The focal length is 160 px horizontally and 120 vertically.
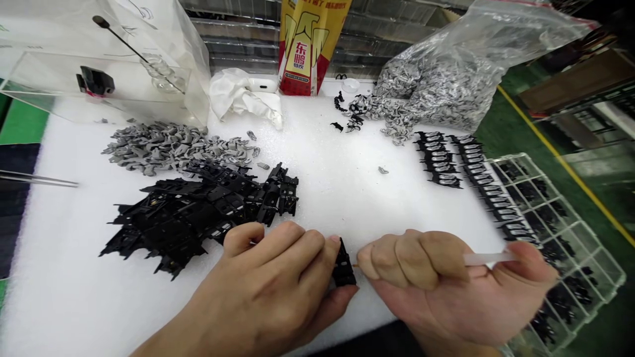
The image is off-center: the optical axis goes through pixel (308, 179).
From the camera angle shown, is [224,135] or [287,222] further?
[224,135]

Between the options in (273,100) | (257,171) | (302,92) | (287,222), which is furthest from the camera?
(302,92)

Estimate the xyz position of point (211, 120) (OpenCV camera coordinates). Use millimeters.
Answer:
(-121, -98, 198)

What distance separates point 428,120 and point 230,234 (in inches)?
13.24

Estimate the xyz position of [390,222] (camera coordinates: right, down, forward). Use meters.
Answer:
(0.104, 0.072, 0.200)

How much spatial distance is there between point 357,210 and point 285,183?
99 mm

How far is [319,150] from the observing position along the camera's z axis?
216 mm

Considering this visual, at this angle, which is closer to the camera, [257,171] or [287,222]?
[287,222]

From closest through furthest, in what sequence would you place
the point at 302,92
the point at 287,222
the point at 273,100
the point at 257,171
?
1. the point at 287,222
2. the point at 257,171
3. the point at 273,100
4. the point at 302,92

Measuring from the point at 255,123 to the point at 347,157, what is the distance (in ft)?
0.452

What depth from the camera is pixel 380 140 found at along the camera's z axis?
0.791 feet

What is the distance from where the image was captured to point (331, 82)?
29.0cm

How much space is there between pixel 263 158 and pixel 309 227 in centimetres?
12.3

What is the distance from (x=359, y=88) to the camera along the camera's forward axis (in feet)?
0.984

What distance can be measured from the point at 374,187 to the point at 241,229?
17.2 cm

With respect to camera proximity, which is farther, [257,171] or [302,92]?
[302,92]

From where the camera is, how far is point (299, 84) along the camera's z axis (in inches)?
8.94

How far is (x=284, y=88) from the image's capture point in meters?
0.239

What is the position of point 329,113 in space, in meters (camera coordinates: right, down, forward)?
(0.033, -0.131, 0.237)

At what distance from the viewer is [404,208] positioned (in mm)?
210

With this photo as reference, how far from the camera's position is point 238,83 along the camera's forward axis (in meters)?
0.182

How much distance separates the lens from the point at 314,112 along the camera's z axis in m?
0.235

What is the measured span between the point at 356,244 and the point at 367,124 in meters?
0.225
